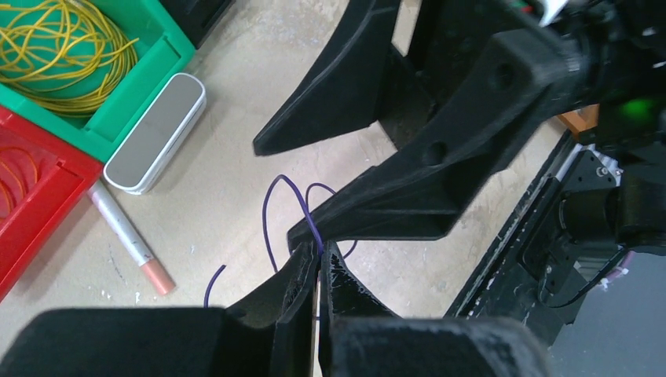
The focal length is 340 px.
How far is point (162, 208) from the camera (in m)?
0.290
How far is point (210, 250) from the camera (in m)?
0.298
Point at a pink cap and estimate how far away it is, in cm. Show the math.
Position in the image: (153, 270)
Opposite edges: (148, 262), (169, 292)
Apparent size = sqrt((169 - 148)^2 + (292 - 262)^2) = 37 px
Actual size ≈ 3.0 cm
Depth = focal length * actual size / apparent size = 340 * 3.0 / 37 = 27.6 cm
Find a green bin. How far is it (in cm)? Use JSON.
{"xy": [96, 133], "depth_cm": 24.1}
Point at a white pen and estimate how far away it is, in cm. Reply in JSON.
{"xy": [103, 199], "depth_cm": 26.8}
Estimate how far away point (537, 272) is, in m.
0.400
